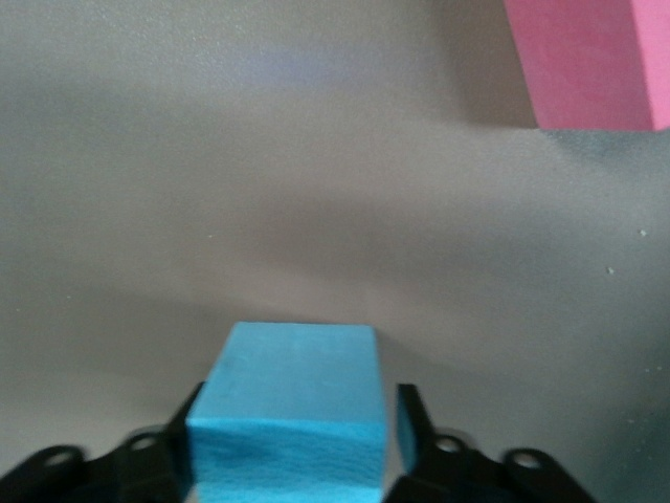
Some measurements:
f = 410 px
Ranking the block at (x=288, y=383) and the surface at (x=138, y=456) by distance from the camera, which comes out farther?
That would be the block at (x=288, y=383).
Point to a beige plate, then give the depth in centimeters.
I don't see the beige plate anywhere in the frame.
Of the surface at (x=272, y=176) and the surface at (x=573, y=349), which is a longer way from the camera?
The farther one is the surface at (x=573, y=349).
